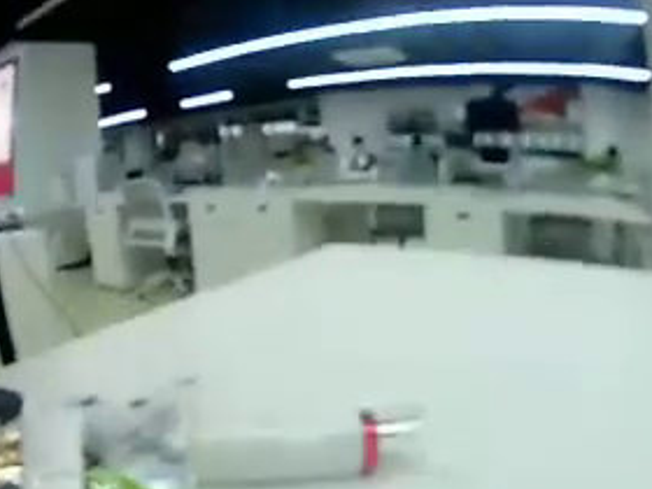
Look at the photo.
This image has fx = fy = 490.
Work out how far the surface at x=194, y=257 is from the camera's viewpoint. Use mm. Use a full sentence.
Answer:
The estimated depth of the surface at x=194, y=257 from the camera is 3190 mm.
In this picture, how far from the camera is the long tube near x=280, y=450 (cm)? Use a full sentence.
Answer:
The long tube near x=280, y=450 lies at roughly 30.7 cm from the camera.
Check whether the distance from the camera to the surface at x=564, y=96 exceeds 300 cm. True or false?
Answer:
True
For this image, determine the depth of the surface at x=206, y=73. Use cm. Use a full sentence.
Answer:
The range from the camera to the surface at x=206, y=73 is 521.0 cm.
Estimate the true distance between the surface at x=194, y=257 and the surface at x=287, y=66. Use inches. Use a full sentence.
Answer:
The actual distance between the surface at x=194, y=257 and the surface at x=287, y=66 is close to 125.9 in.
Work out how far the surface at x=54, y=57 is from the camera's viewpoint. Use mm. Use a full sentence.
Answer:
The surface at x=54, y=57 sits 4080 mm from the camera.
